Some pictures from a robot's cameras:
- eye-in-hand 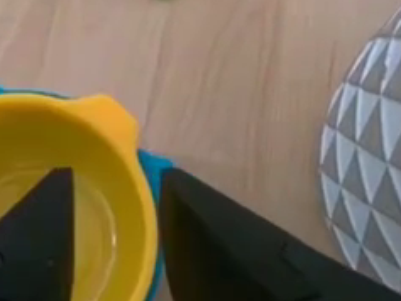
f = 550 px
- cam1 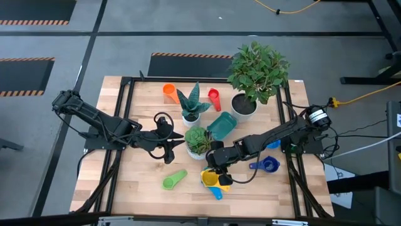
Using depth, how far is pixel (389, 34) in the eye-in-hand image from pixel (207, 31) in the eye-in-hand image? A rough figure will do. Approximately 3 inches
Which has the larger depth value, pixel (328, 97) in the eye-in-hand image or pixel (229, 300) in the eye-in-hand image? Pixel (328, 97) in the eye-in-hand image
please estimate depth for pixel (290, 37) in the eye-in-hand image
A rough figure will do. Approximately 9 inches
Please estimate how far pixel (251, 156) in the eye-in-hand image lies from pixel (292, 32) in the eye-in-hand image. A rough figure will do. Approximately 2 inches
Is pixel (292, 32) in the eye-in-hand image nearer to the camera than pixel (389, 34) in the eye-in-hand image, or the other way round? Pixel (389, 34) in the eye-in-hand image
